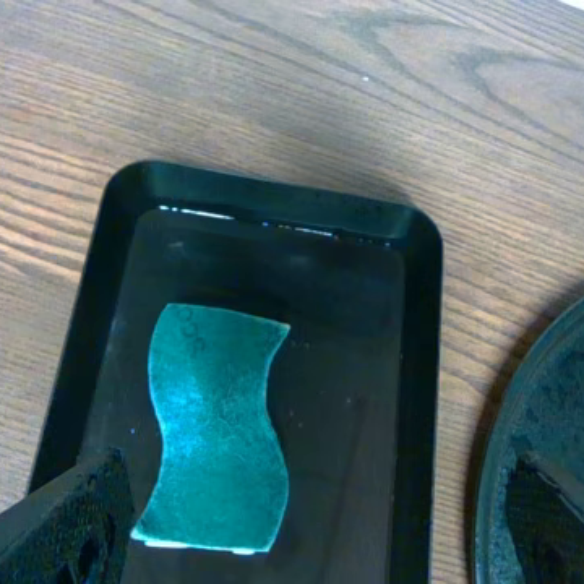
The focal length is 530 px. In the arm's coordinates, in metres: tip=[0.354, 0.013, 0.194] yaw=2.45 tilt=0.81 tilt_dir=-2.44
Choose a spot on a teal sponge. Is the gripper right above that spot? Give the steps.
Teal sponge: pixel (216, 503)
Spot straight below the gripper: (253, 476)
Offset right in the image ≈ -0.017 m
Offset up in the image ≈ -0.013 m
Image right, in the arm's axes = (cos(yaw), sin(yaw)) = (cos(2.45), sin(2.45)) = (-0.770, 0.638)
Image up, in the arm's axes = (-sin(yaw), cos(yaw)) = (-0.638, -0.770)
Move = offset right × image right + offset up × image up = -0.017 × (-0.770, 0.638) + (-0.013) × (-0.638, -0.770) = (0.021, -0.001) m
Goal = tip + move = (0.354, 0.013) + (0.021, -0.001) = (0.375, 0.012) m
Length of the move = √(0.021² + (-0.001)²) = 0.021 m
Lined up (within 0.02 m)? 0.021 ≥ 0.02, so no
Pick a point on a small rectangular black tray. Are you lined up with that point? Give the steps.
Small rectangular black tray: pixel (310, 258)
Spot straight below the gripper: (253, 476)
Offset right in the image ≈ 0.030 m
Offset up in the image ≈ 0.126 m
Image right, in the arm's axes = (cos(yaw), sin(yaw)) = (cos(2.45), sin(2.45)) = (-0.770, 0.638)
Image up, in the arm's axes = (-sin(yaw), cos(yaw)) = (-0.638, -0.770)
Move = offset right × image right + offset up × image up = 0.030 × (-0.770, 0.638) + 0.126 × (-0.638, -0.770) = (-0.103, -0.078) m
Goal = tip + move = (0.354, 0.013) + (-0.103, -0.078) = (0.251, -0.065) m
Length of the move = √((-0.103)² + (-0.078)²) = 0.129 m
Lined up (within 0.02 m)? 0.129 ≥ 0.02, so no
